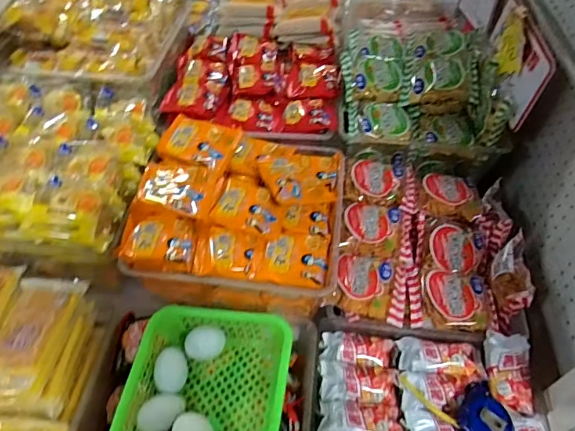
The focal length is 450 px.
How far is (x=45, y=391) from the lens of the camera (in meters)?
0.561

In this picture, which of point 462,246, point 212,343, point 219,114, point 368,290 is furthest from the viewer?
point 219,114

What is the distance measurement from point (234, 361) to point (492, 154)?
1.836 ft

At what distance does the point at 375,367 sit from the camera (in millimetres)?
638

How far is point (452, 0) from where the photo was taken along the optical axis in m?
1.234

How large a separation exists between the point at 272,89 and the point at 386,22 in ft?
1.614

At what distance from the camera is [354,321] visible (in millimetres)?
654

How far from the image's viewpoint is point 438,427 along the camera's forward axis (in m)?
0.567

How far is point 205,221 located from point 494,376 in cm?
45.5

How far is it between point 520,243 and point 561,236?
0.084m

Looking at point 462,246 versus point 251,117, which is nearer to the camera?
point 462,246

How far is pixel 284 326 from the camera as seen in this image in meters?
0.577

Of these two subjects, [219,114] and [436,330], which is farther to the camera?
[219,114]

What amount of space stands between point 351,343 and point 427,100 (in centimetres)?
46.5

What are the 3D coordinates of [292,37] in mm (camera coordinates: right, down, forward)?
(10, -381, 986)

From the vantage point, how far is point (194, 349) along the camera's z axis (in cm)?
59.9

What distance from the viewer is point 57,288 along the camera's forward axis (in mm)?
622

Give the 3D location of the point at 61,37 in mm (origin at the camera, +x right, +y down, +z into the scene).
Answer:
(-399, -314, 809)

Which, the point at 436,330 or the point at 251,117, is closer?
the point at 436,330

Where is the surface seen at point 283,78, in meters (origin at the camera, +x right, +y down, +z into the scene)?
(-0.008, -0.273, 0.912)

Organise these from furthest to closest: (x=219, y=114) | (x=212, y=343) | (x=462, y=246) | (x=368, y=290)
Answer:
(x=219, y=114) → (x=462, y=246) → (x=368, y=290) → (x=212, y=343)

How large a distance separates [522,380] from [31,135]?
0.782 metres

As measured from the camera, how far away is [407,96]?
0.838 metres
